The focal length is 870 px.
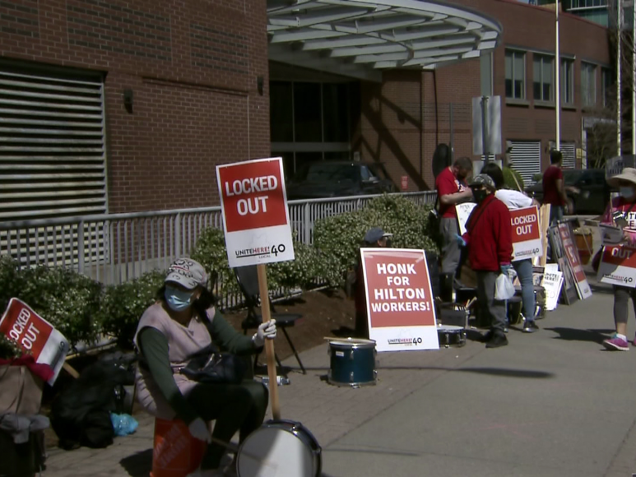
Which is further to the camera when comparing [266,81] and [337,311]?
[266,81]

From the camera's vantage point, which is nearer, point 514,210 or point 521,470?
point 521,470

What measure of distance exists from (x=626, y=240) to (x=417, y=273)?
2.14 meters

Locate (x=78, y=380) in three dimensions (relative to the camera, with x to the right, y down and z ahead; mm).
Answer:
(-1712, 1015, 6252)

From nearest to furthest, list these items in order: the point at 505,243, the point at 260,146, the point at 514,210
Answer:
the point at 505,243 → the point at 514,210 → the point at 260,146

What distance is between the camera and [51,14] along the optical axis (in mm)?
10419

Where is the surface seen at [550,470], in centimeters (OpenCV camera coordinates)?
(147, 147, 545)

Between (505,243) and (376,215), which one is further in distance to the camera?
(376,215)

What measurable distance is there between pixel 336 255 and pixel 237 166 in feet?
18.2

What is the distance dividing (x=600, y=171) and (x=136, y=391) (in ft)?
90.2

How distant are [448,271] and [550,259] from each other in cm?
210

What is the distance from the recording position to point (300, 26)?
18.4m

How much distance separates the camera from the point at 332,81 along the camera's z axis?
26638mm

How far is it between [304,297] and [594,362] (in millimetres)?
3669

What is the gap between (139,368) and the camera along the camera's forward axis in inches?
205

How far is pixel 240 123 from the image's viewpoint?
13.7m

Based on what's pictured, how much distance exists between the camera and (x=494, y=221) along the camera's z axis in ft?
29.6

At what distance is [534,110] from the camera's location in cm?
3771

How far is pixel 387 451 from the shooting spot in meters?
5.90

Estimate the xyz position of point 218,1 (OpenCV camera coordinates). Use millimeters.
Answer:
(-1494, -3565, 13073)

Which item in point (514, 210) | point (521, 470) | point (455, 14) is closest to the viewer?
point (521, 470)

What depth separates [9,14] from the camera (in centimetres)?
990

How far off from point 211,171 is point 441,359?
5694 millimetres
